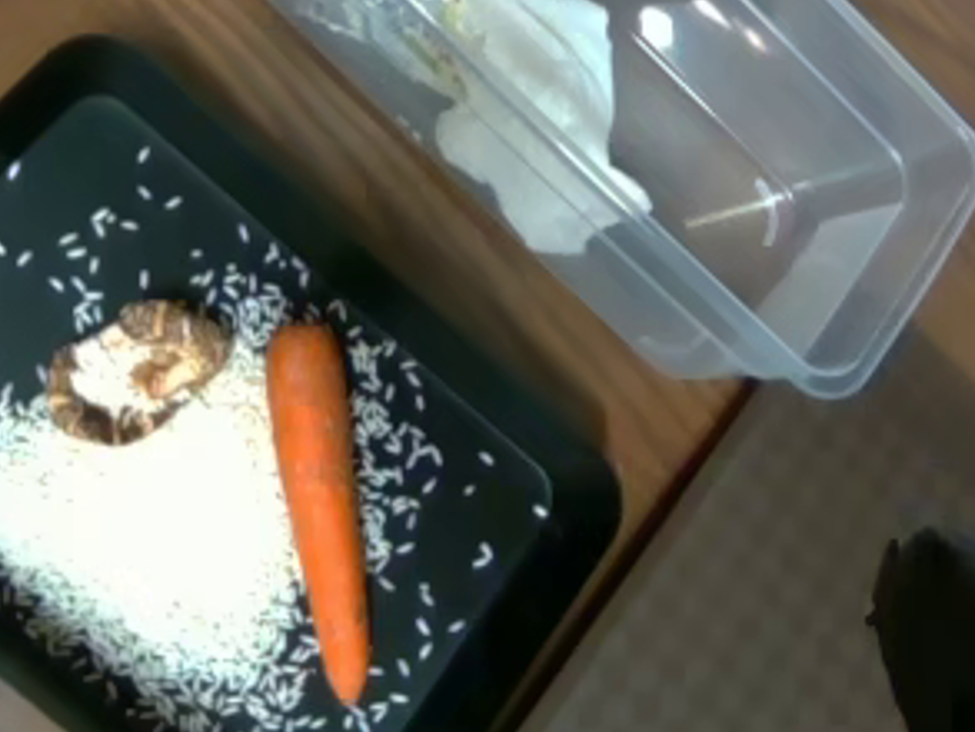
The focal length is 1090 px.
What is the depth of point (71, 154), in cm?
41.1
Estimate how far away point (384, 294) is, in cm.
43.0
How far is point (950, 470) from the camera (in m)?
0.491
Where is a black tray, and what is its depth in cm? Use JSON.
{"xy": [94, 134], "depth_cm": 41.5}
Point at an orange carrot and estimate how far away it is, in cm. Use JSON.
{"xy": [311, 404], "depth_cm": 38.8}
